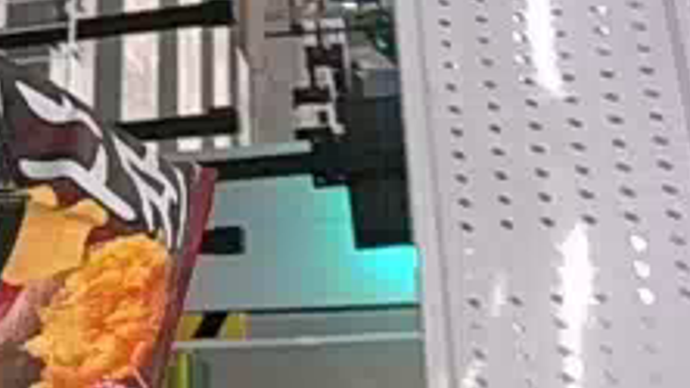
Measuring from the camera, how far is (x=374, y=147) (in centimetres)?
141.8

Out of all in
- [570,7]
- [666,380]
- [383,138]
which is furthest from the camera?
[383,138]

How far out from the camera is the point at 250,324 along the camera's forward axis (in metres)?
2.154

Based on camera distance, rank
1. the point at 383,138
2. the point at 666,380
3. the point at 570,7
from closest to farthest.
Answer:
the point at 666,380, the point at 570,7, the point at 383,138

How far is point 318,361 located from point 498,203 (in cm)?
172.0

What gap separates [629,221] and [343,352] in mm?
1708

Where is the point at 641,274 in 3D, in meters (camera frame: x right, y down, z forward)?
(0.179, 0.049, 0.442)

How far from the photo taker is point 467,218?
451 mm

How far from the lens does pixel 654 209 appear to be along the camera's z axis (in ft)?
1.479

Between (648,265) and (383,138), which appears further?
(383,138)

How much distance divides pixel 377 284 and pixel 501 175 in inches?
67.11

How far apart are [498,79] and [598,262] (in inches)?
5.29

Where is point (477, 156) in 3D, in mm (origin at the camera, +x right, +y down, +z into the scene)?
(84, -25, 460)

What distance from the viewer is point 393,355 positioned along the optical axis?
2.067 meters

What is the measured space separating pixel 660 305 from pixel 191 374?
5.250ft

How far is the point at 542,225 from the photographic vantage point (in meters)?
0.449

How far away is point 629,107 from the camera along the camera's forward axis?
467 mm

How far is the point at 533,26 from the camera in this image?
1.583 ft

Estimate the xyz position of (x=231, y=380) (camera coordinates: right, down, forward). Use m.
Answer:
(-0.362, 0.587, 2.101)

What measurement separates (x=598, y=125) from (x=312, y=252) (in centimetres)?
175.2

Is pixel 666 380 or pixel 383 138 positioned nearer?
pixel 666 380

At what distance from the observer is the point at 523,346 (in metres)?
0.433
